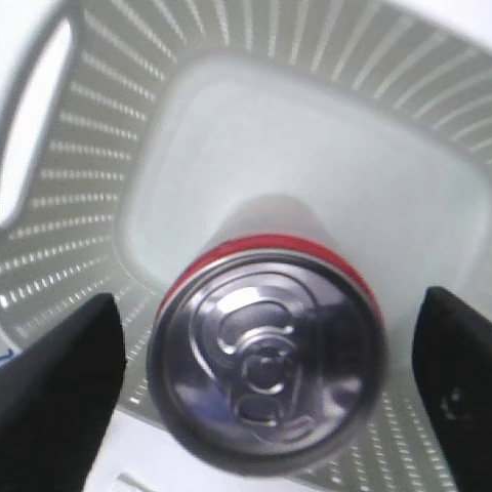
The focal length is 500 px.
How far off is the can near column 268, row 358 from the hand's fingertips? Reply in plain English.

Right now, the can near column 268, row 358 is 0.018 m from the gripper tips.

